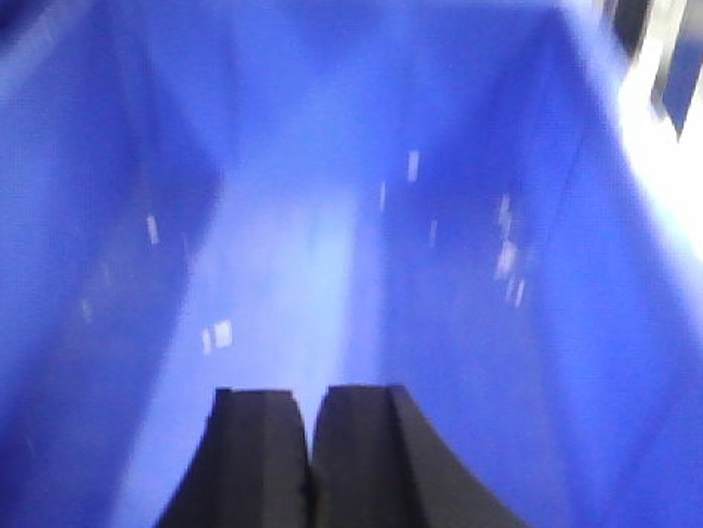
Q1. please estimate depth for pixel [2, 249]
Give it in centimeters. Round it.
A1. That's 40 centimeters.

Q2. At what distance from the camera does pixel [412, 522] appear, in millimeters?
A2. 84 millimeters or so.

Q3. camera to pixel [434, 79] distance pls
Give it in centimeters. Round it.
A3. Its depth is about 56 centimeters.

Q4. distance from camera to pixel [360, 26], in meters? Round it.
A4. Around 0.54 meters.

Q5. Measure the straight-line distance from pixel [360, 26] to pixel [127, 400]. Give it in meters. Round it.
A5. 0.31 meters or so.

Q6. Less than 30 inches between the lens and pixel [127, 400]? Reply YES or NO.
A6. YES

